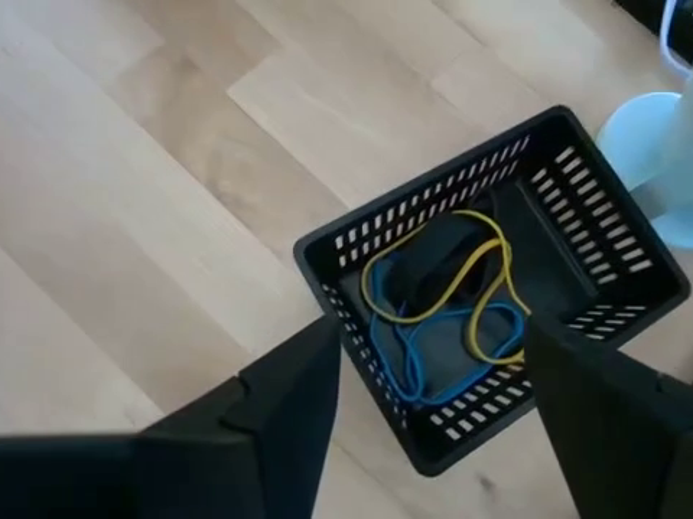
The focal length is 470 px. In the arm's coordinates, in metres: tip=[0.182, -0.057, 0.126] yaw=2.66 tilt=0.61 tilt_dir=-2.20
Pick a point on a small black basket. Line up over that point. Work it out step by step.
Small black basket: pixel (609, 283)
Where the gripper would land: (388, 357)
Gap right in the picture ≈ 0.122 m
Gap up in the picture ≈ 0.041 m
Picture right, in the arm's axes = (cos(yaw), sin(yaw)) = (cos(2.66), sin(2.66)) = (-0.886, 0.463)
Picture up, in the arm's axes = (-sin(yaw), cos(yaw)) = (-0.463, -0.886)
Move = gap right * picture right + gap up * picture up = 0.122 * (-0.886, 0.463) + 0.041 * (-0.463, -0.886) = (-0.127, 0.020) m
New position = tip + move = (0.182, -0.057) + (-0.127, 0.020) = (0.055, -0.037) m
Length of the move = sqrt((-0.127)^2 + 0.020^2) = 0.129 m
Already lined up (within 0.02 m)? 0.129 >= 0.02, so no
